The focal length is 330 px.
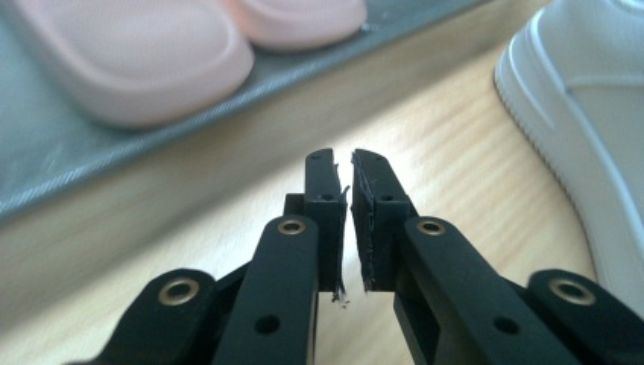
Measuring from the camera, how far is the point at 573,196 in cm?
17.6

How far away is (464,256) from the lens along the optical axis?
64mm

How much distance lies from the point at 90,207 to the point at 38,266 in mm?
28

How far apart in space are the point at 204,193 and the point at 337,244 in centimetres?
9.1

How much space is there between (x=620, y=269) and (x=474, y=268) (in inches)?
5.36

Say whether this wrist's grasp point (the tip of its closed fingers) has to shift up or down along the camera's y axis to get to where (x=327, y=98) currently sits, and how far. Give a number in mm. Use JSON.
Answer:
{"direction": "up", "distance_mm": 45}

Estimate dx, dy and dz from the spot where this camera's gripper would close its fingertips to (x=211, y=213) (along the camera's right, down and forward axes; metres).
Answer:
(-0.054, 0.019, 0.040)

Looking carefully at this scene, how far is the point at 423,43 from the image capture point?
23.2 cm

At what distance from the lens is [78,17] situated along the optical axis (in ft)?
0.499

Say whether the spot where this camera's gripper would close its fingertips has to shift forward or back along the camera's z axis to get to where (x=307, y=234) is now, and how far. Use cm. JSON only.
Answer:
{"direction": "back", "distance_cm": 3.7}

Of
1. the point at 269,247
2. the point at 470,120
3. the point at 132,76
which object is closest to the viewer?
the point at 269,247

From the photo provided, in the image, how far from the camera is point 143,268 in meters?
0.133

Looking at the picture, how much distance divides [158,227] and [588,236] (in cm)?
20.9

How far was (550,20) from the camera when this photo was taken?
0.593ft

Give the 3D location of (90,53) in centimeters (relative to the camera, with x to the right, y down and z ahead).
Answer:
(-10.0, -5.6, 14.2)

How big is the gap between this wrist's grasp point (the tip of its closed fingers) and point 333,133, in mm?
76

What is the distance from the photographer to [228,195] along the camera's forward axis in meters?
0.154

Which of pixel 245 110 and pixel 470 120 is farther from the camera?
pixel 470 120

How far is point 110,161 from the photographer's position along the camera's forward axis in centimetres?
14.8

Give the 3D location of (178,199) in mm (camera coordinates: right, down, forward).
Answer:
(-65, 8, 149)

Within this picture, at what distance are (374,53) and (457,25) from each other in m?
0.083

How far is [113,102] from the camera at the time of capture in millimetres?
138

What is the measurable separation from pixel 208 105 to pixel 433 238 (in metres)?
0.125

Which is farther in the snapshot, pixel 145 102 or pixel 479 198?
pixel 479 198

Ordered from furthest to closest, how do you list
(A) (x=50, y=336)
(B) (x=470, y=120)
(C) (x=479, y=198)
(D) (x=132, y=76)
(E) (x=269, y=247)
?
(B) (x=470, y=120)
(C) (x=479, y=198)
(D) (x=132, y=76)
(A) (x=50, y=336)
(E) (x=269, y=247)

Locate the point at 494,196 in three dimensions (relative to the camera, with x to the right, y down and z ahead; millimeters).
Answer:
(91, 7, 174)

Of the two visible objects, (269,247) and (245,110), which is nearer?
(269,247)
